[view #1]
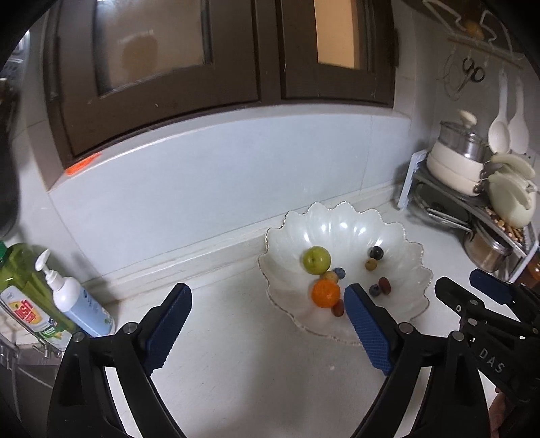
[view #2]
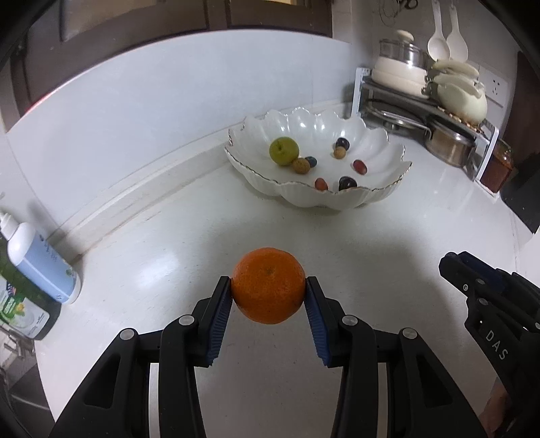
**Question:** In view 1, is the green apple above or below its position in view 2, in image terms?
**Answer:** Below

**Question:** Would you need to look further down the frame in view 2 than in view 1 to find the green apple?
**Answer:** No

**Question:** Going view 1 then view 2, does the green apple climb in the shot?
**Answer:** Yes

